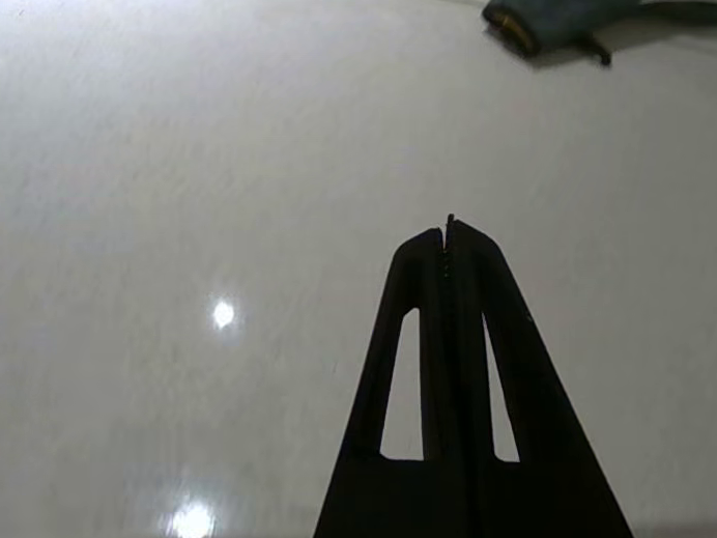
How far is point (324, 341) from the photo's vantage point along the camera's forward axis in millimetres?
351

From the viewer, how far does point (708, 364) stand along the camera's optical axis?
35.0cm

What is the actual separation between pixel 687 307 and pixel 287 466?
9.68 inches

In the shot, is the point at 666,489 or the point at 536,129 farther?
the point at 536,129

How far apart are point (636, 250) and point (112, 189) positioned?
1.097 feet

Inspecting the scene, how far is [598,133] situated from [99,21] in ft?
1.408

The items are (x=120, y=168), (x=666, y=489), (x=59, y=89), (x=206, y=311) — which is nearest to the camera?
(x=666, y=489)

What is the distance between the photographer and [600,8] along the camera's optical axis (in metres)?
0.569

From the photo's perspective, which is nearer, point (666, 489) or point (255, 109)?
point (666, 489)

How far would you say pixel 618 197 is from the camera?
0.445 m

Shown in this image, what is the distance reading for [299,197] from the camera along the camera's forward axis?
1.417 feet

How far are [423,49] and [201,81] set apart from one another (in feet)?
0.621

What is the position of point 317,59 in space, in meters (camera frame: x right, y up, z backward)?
(-0.034, 0.174, -0.553)

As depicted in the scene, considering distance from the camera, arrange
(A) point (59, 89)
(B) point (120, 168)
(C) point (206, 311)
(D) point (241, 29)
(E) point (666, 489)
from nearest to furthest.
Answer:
(E) point (666, 489) < (C) point (206, 311) < (B) point (120, 168) < (A) point (59, 89) < (D) point (241, 29)

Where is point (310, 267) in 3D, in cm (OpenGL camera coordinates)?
(-2.8, 0.1, -38.9)

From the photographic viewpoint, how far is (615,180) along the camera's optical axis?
18.02 inches

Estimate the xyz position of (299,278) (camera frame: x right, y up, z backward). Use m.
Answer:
(-0.034, -0.005, -0.383)

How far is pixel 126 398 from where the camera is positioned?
1.061ft

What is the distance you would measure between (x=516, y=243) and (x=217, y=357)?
0.633 feet

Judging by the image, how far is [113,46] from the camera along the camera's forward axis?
21.78 inches

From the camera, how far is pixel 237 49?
55.9cm

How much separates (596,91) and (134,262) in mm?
384

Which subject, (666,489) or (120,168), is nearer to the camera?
(666,489)
